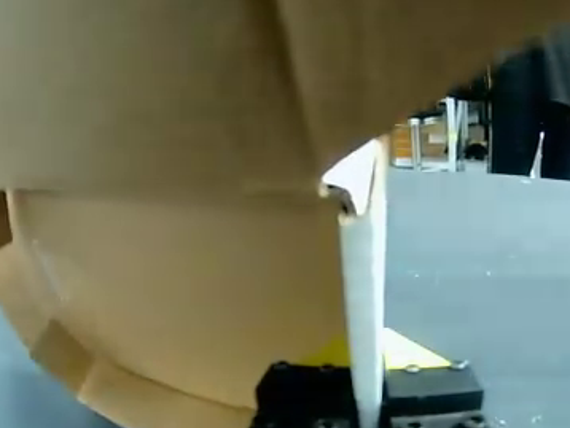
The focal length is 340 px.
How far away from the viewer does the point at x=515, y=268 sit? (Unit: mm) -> 240 mm or so.
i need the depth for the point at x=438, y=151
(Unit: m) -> Its depth is about 2.455 m.
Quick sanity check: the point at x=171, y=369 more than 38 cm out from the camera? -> no
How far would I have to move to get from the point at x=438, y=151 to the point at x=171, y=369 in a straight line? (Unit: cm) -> Somewhere around 269.8 cm.
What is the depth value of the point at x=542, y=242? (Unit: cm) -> I'd estimate 26.0 cm.
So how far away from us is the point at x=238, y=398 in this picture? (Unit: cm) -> 15.2 cm or so.
